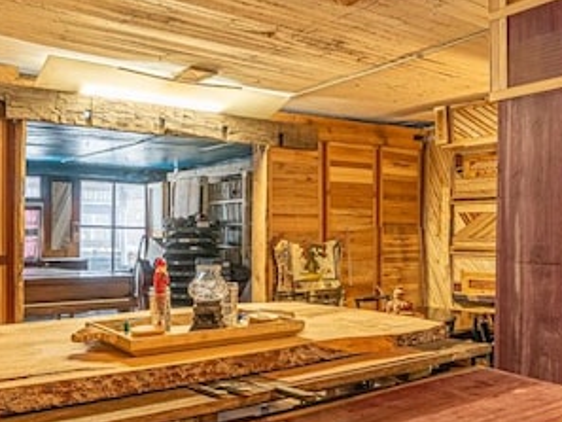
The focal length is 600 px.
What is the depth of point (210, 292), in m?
2.180
